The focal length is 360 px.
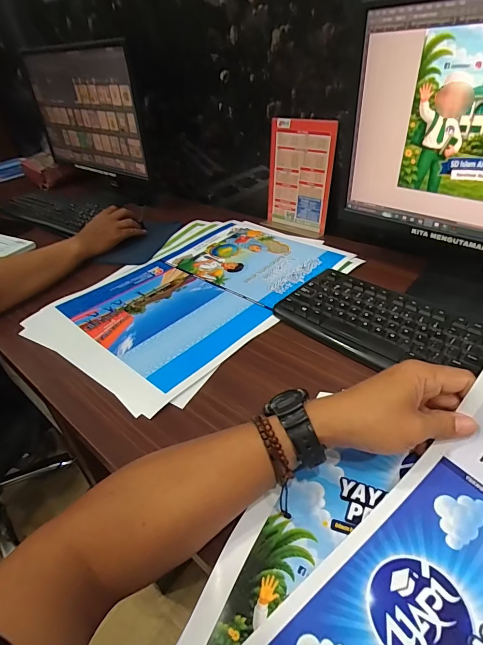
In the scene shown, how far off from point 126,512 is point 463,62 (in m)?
0.60

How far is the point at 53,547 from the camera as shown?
0.855ft

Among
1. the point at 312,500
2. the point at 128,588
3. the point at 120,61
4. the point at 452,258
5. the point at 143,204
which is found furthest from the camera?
the point at 143,204

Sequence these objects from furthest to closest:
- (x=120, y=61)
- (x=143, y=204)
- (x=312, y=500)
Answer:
(x=143, y=204)
(x=120, y=61)
(x=312, y=500)

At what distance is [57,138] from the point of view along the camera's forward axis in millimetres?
1121

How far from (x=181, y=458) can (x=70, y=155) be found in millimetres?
1149

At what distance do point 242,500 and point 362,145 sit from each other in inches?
21.09

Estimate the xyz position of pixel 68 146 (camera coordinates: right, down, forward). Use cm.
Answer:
(-51.8, -52.7, 108.7)

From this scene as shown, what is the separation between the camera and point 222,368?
1.555 ft

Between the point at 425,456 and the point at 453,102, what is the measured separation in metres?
0.43

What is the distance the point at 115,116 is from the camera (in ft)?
2.91

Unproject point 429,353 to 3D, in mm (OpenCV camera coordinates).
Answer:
(227, 38, 438)

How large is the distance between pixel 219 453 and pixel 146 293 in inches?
15.95

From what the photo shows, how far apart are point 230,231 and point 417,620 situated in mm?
710

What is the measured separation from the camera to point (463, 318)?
18.99 inches

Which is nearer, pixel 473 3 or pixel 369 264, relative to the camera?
pixel 473 3

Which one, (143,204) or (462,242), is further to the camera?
(143,204)

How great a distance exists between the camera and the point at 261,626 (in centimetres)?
25.9

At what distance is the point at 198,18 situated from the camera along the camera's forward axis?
76.2cm

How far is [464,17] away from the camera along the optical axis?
414mm

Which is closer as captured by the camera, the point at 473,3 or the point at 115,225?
the point at 473,3

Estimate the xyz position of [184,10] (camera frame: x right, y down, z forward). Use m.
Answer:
(-0.122, -0.670, 0.778)

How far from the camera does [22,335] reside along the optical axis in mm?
562
